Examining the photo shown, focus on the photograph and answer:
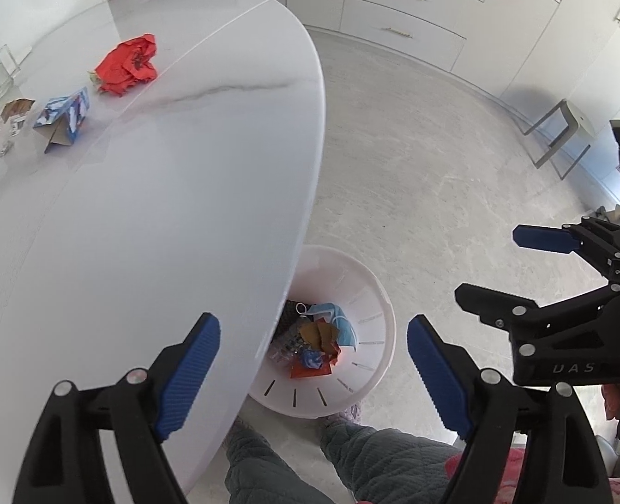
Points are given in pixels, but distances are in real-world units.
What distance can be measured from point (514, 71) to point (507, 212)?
3.218ft

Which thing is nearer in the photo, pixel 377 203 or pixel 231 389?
pixel 231 389

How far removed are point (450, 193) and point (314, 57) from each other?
103.7 centimetres

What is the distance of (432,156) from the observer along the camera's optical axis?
1177 mm

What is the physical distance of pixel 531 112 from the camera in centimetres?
130.7

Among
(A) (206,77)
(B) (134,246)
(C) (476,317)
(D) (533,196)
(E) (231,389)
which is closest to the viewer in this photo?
(E) (231,389)

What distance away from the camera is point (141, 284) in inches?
6.78

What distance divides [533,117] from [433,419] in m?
1.926

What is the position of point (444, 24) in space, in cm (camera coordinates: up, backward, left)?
(132.8, -112.6, -78.7)

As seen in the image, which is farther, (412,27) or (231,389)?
(412,27)

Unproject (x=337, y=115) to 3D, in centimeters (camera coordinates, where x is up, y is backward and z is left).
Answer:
(63.1, -121.2, -12.7)

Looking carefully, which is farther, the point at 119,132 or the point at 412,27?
the point at 412,27

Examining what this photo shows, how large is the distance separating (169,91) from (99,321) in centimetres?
23.3

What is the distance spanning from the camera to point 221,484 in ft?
2.196

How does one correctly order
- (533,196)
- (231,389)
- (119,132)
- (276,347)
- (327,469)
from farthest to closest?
(533,196), (327,469), (276,347), (119,132), (231,389)

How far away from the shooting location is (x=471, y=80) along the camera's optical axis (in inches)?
54.31

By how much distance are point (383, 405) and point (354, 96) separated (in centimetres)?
136.3

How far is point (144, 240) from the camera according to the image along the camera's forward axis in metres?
0.183

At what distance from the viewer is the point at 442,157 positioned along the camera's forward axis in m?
1.182

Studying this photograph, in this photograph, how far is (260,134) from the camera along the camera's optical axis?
0.221m

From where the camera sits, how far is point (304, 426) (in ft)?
2.569

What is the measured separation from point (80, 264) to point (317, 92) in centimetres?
26.2

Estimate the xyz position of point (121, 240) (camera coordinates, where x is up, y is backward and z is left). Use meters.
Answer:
(0.008, -0.182, 0.142)
